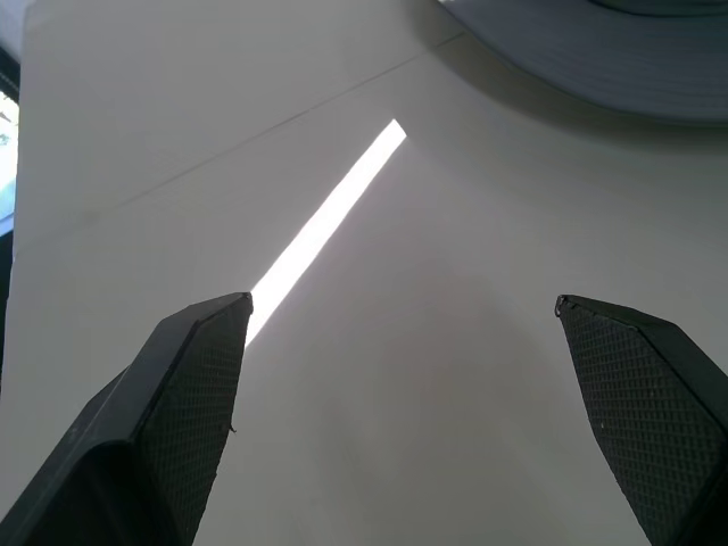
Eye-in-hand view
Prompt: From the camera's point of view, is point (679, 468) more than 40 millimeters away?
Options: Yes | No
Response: Yes

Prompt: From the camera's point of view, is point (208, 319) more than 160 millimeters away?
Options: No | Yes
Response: No

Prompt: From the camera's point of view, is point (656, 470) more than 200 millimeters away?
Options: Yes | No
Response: No

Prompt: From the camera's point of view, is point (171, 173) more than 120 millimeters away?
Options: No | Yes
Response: Yes

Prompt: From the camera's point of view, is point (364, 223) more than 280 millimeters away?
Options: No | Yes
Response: No

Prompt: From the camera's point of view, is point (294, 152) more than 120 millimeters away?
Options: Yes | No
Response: Yes

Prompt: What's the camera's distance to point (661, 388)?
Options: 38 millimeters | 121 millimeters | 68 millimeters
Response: 68 millimeters

